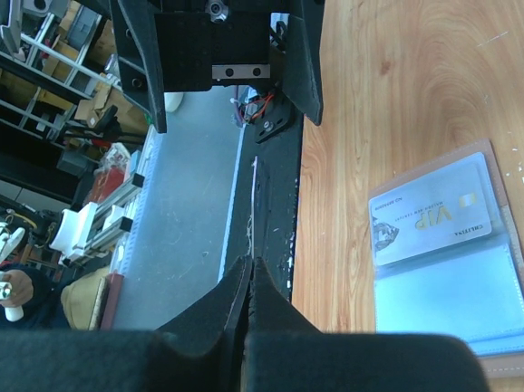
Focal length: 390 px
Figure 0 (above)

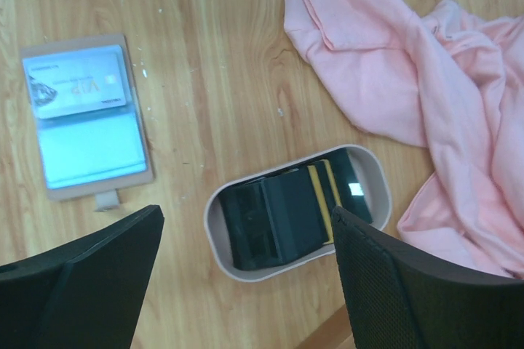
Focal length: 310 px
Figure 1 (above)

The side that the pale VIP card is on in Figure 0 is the right.
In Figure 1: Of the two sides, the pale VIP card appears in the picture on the left.
